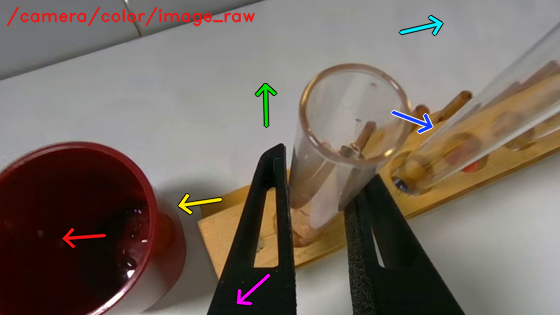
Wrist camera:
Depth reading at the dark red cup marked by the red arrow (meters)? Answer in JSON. {"result_m": 0.209}
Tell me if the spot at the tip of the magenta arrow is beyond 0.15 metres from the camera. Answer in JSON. {"result": false}
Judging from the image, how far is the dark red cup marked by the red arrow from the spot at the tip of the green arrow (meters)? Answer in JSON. {"result_m": 0.175}
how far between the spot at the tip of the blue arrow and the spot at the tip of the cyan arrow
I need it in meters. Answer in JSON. {"result_m": 0.180}
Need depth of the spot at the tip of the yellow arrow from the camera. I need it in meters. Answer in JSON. {"result_m": 0.248}
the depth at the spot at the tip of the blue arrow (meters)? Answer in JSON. {"result_m": 0.185}
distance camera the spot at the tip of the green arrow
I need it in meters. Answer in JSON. {"result_m": 0.289}
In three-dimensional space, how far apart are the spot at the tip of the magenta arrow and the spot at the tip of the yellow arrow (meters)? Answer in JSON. {"result_m": 0.185}
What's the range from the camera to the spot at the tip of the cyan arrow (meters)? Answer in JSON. {"result_m": 0.319}
